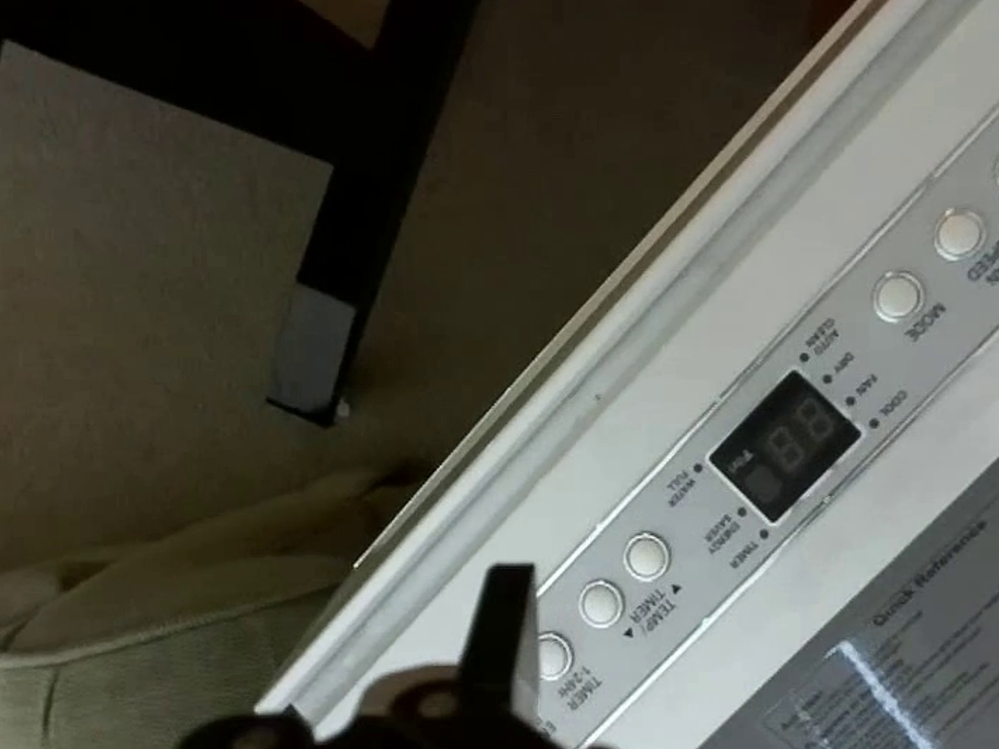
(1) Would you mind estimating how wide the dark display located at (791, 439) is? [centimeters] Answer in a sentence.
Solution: From the image, the width of the dark display located at (791, 439) is estimated at 3.9 centimeters.
